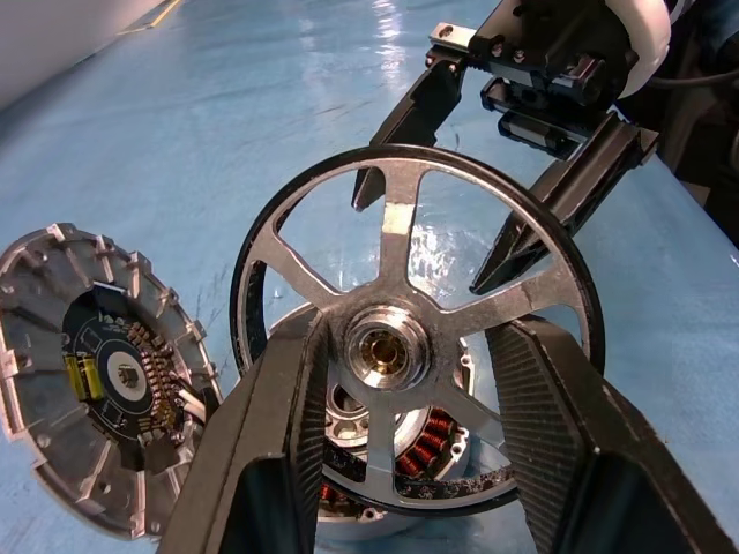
Estimate depth: point <552, 225>. Answer: Looking through the camera, point <552, 225> is about 8.5 centimetres away.
Calculate the distance from point <554, 184> to point <8, 350>. Answer: Measured in 3D, the distance from point <554, 184> to point <8, 350> is 15.0 centimetres.
Depth reading at point <365, 294>? Answer: By my estimate, point <365, 294> is 9.9 centimetres from the camera.
What's the depth of point <554, 184> in this frame? Answer: Looking through the camera, point <554, 184> is about 14.3 centimetres away.
Which lies at the greater depth: point <8, 350> or point <225, 112>? Answer: Checking point <8, 350> against point <225, 112>, the farther from the camera turns out to be point <225, 112>.
What's the distance to point <449, 394> from the camera position? Answer: In this image, the depth of point <449, 394> is roughly 10.0 centimetres.
Point <552, 171> to point <552, 225>, how far? Answer: The Euclidean distance from point <552, 171> to point <552, 225> measures 7.3 centimetres.
